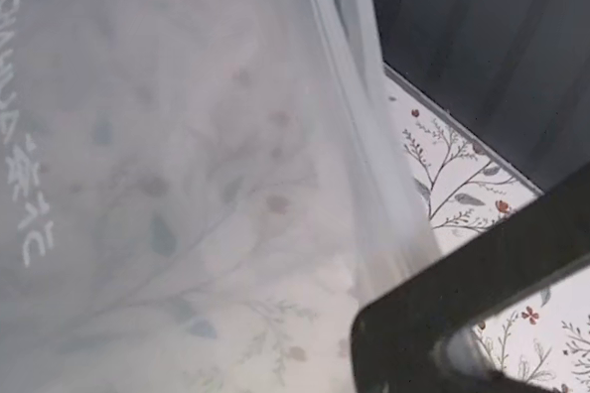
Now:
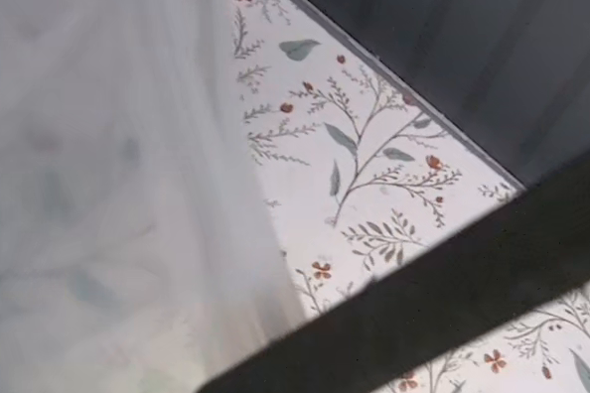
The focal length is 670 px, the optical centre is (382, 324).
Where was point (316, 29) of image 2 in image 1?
[393, 87]
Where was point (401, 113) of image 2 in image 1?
[471, 162]
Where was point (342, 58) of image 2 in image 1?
[416, 112]
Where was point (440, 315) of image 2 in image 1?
moved
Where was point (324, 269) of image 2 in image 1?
hidden
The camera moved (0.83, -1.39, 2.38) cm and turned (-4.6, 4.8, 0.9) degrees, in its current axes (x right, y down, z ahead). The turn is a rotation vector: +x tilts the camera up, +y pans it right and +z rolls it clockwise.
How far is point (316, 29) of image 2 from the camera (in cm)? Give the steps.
Same point in image 1: (393, 87)
Lens distortion: small, but non-square pixels can throw off triangulation
Estimated depth: about 48.0 cm
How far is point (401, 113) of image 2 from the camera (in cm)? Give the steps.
Same point in image 1: (471, 162)
Lens distortion: small, but non-square pixels can throw off triangulation
Estimated depth: about 47.2 cm
